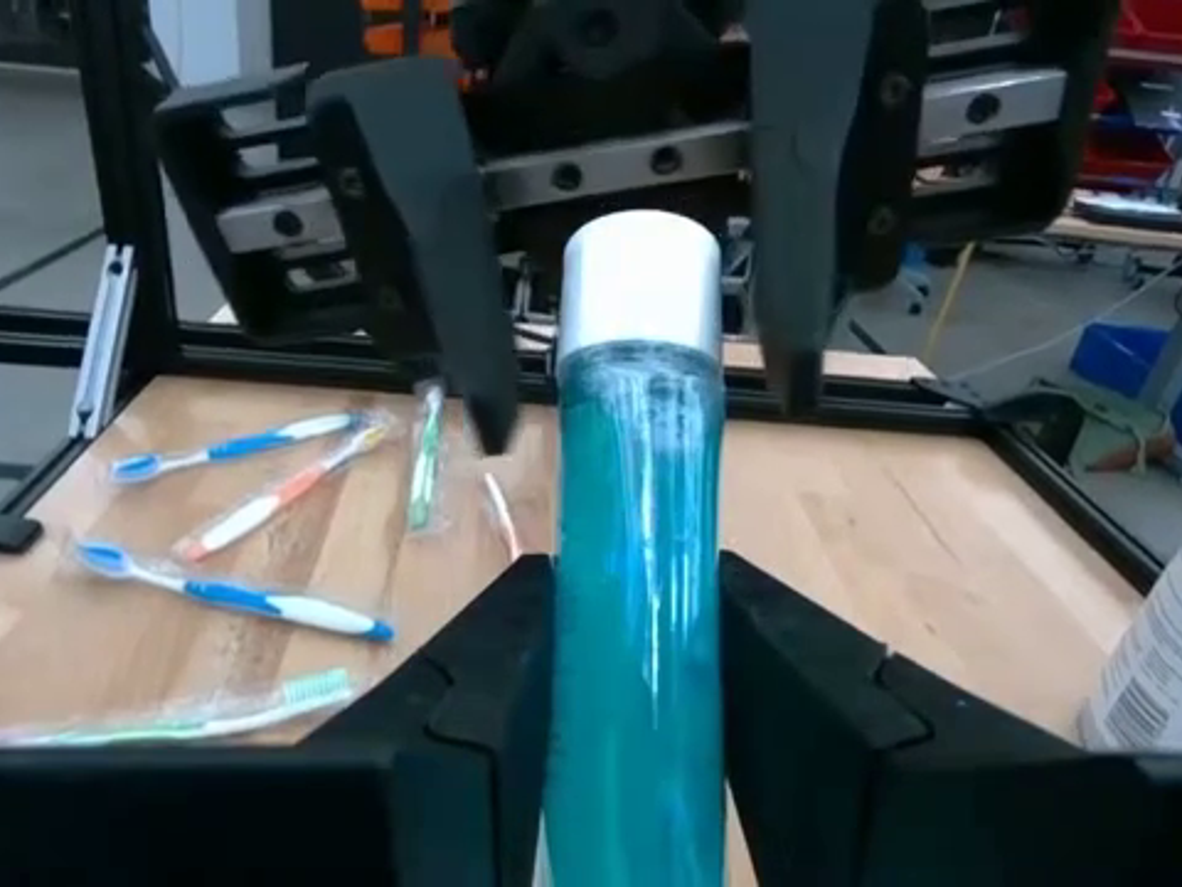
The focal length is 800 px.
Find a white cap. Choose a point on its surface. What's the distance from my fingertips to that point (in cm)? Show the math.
Where the fingertips would meet: pixel (622, 583), depth ~ 10.9 cm
White cap: pixel (643, 257), depth ~ 10.7 cm
Forward = object depth - fingertip depth = 10.7 - 10.9 = -0.2 cm
Right of the fingertips ~ 0.3 cm
Down from the fingertips ~ -4.4 cm
Total distance = sqrt(forward**2 + right**2 + down**2) = sqrt((-0.2)**2 + 0.3**2 + (-4.4)**2) = 4.4 cm
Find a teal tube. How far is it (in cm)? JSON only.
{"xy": [636, 821], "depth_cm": 7.9}
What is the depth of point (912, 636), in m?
0.47
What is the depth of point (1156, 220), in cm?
224.1
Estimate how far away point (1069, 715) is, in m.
0.42
